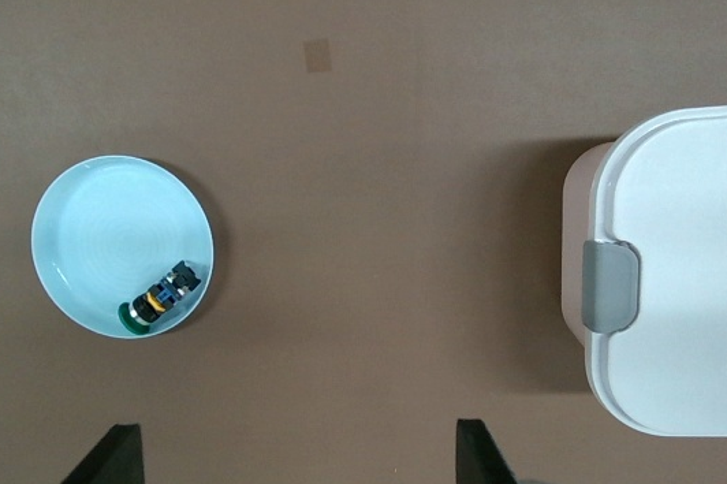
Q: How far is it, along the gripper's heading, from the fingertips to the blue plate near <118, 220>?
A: 378 mm along the approach axis.
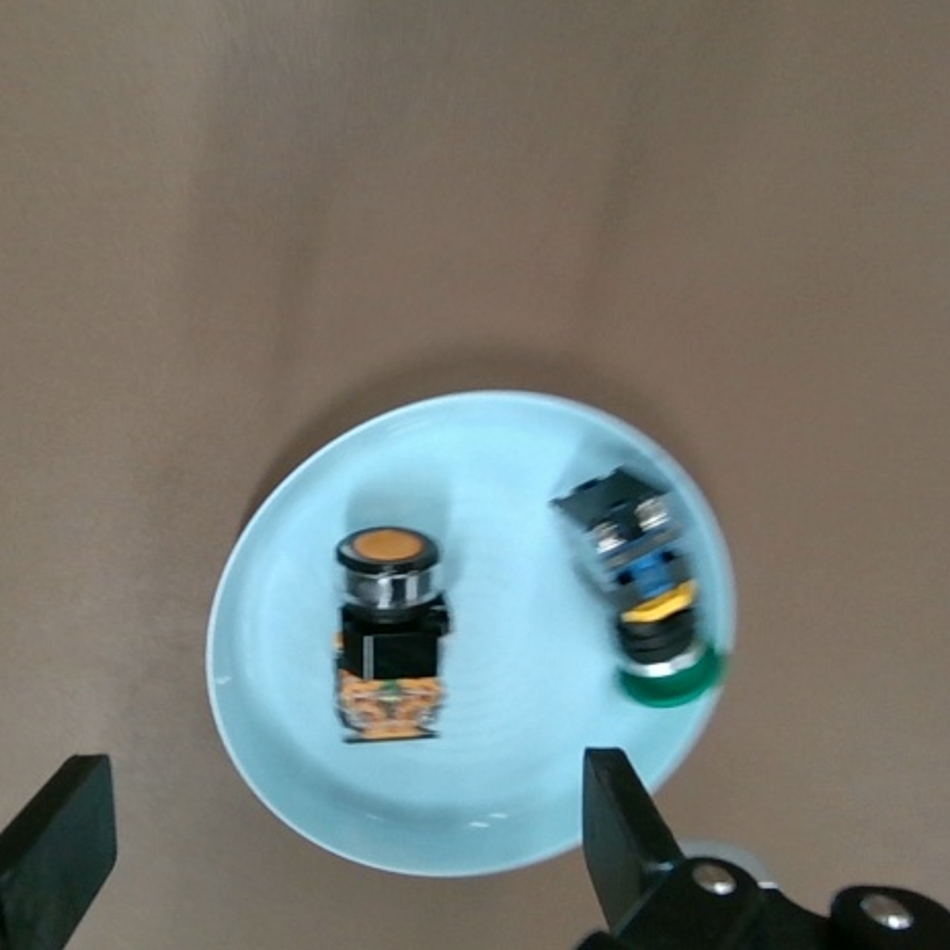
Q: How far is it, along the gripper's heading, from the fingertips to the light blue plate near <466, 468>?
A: 117 mm along the approach axis.
